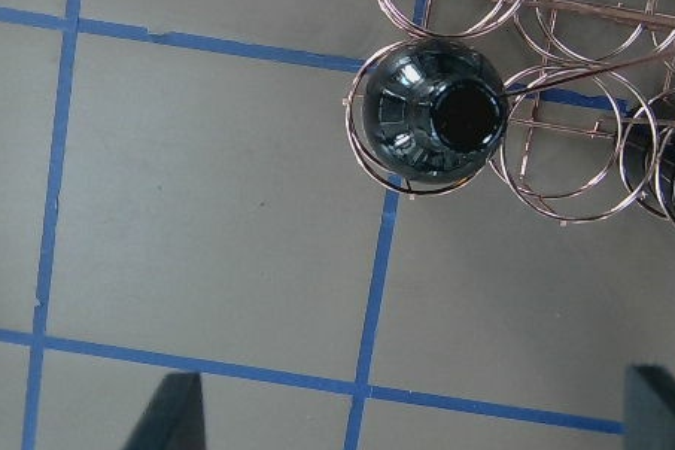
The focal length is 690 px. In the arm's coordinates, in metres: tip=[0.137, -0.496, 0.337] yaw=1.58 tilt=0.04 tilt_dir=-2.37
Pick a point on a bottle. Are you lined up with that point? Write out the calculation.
Bottle: at (435, 102)
Spot straight below the gripper: (389, 180)
Gap right in the image ~ 0.013 m
Gap up in the image ~ 0.063 m
Image right, in the arm's axes = (cos(yaw), sin(yaw)) = (cos(1.58), sin(1.58)) = (-0.009, 1.000)
Image up, in the arm's axes = (-sin(yaw), cos(yaw)) = (-1.000, -0.009)
Move = gap right * image right + gap up * image up = 0.013 * (-0.009, 1.000) + 0.063 * (-1.000, -0.009) = (-0.063, 0.012) m
New position = tip + move = (0.137, -0.496) + (-0.063, 0.012) = (0.074, -0.484) m
Distance to move = sqrt((-0.063)**2 + 0.012**2) = 0.064 m
Lined up (within 0.02 m)? 0.064 >= 0.02, so no
